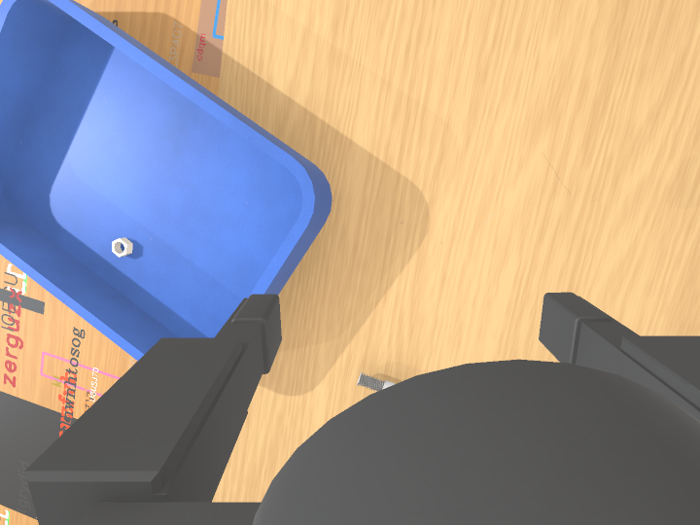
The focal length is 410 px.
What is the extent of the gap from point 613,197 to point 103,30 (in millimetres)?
249

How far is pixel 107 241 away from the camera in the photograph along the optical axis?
242mm

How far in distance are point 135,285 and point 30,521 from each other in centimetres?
20.5

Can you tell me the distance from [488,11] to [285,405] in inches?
8.97

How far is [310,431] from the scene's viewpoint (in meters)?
0.237

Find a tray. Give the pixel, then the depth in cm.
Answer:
[139, 182], 23.2 cm

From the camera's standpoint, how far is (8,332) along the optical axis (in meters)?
0.271

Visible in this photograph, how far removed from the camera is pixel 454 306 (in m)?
0.210

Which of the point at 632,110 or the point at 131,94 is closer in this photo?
the point at 632,110

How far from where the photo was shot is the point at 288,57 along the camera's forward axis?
0.684ft

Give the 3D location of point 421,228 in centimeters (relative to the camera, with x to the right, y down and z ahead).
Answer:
(3.6, -1.7, 20.8)

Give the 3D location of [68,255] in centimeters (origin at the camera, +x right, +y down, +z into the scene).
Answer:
(-16.9, -0.4, 24.7)

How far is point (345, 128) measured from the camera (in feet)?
0.682

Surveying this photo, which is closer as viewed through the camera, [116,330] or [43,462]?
[43,462]

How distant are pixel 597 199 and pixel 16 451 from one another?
0.394 meters

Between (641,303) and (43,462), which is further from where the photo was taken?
(641,303)

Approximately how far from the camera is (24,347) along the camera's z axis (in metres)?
0.270

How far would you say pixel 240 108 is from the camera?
0.217 metres

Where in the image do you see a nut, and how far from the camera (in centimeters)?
(118, 249), 23.9 centimeters
